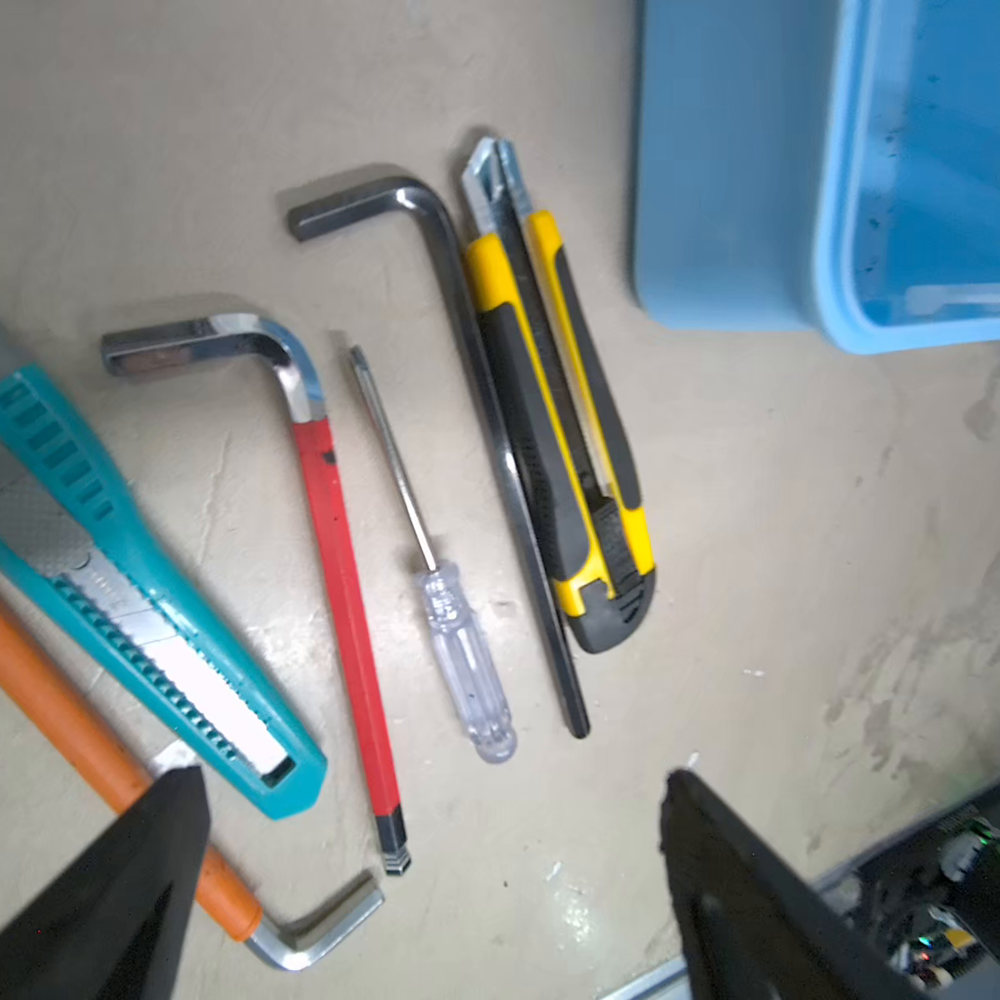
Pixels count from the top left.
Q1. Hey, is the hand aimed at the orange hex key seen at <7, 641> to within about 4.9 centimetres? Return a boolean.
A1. false

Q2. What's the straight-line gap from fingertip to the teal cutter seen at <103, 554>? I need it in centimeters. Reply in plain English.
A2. About 9.8 centimetres from the teal cutter seen at <103, 554>.

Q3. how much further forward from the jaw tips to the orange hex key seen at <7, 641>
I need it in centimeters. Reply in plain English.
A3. 4.6 centimetres.

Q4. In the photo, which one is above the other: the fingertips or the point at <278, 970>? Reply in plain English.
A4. The fingertips appear above the point at <278, 970> in the photo.

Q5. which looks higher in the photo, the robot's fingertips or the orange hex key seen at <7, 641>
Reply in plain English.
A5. The orange hex key seen at <7, 641> is higher in the photo.

